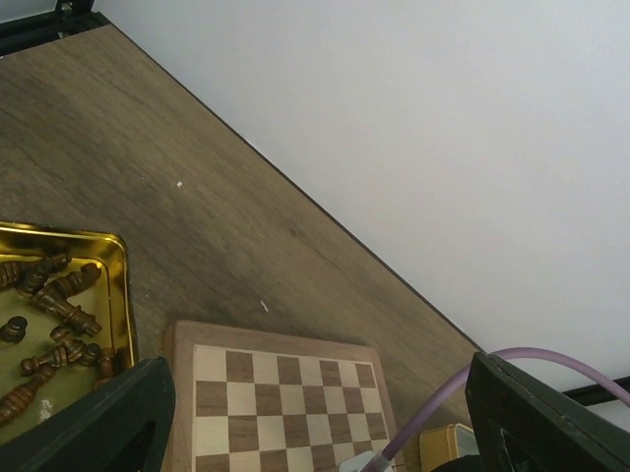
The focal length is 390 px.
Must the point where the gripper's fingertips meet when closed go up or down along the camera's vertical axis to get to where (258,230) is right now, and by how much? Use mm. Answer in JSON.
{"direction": "up", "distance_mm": 47}

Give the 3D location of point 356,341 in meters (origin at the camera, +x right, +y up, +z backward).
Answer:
(0.054, -0.146, -0.550)

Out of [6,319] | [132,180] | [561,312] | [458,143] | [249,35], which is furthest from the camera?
[561,312]

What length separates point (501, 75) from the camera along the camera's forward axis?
50.4 cm

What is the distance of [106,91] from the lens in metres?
0.469

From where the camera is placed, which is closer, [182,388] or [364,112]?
[182,388]

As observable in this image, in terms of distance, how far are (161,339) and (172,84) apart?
1.267ft

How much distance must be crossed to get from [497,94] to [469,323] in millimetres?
474

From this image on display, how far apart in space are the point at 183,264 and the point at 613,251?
0.671 metres

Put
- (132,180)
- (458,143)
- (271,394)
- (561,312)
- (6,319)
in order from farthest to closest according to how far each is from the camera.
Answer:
1. (561,312)
2. (458,143)
3. (132,180)
4. (271,394)
5. (6,319)

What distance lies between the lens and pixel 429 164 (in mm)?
604

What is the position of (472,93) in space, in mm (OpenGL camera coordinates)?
(210, 200, -526)

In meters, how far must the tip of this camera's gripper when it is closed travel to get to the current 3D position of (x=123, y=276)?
0.284

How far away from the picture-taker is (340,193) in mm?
671

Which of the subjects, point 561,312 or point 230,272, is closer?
point 230,272

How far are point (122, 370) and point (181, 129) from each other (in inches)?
13.37

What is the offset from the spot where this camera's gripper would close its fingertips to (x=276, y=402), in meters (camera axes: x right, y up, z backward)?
(-0.043, -0.128, -0.287)

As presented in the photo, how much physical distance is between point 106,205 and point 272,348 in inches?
8.98

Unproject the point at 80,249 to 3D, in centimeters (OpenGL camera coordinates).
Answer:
(-20.5, -0.8, -32.8)

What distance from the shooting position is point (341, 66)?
0.539 m

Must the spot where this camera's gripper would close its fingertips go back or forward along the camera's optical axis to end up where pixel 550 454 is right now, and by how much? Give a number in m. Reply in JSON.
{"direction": "back", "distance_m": 0.032}

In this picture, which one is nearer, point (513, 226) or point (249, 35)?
point (249, 35)

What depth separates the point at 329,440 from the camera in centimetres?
40.2

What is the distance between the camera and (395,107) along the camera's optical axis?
0.560 metres

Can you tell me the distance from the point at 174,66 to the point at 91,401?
2.047 ft

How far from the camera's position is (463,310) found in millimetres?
785

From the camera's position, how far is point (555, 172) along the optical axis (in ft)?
1.872
